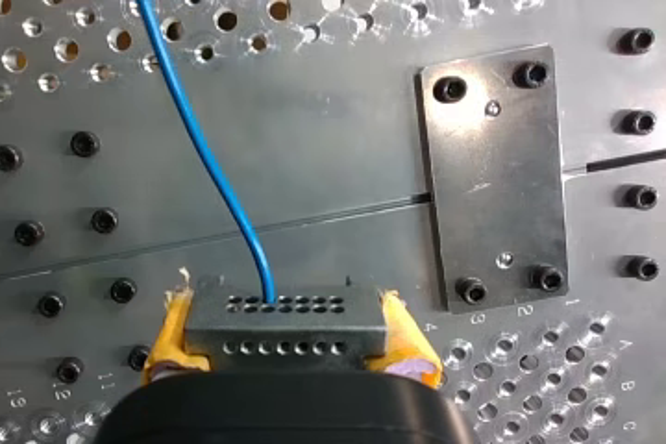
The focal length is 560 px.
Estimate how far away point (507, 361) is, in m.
0.24
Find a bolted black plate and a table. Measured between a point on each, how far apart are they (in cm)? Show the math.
Bolted black plate: at (493, 174), depth ≈ 21.8 cm
Table: at (326, 167), depth ≈ 22.0 cm
Offset in the image plane ≈ 6.5 cm
Depth offset = 22.0 - 21.8 = 0.2 cm
Distance = √(offset in the image plane² + depth offset²) = √(6.5² + 0.2²) = 6.5 cm
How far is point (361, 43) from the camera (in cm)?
21.0
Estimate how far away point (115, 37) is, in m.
0.21
